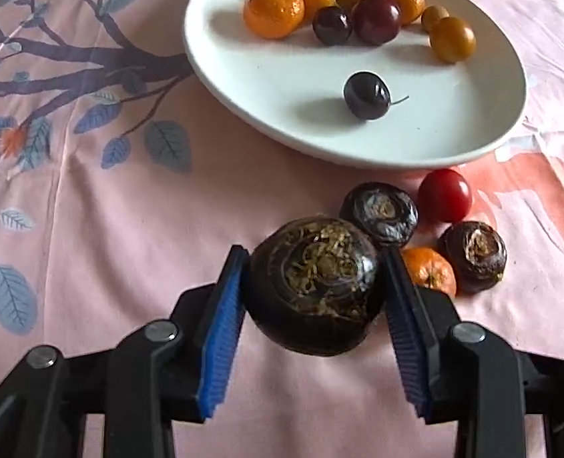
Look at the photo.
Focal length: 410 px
the point at (x=109, y=342) depth from viewpoint (centimetres):
18
range to the point at (x=451, y=394) (centimetres):
7
distance camera to the point at (x=527, y=38) (centimetres):
33
camera range to the point at (x=410, y=141) (centimetres):
24
the point at (x=451, y=257) z-depth (centimetres):
20
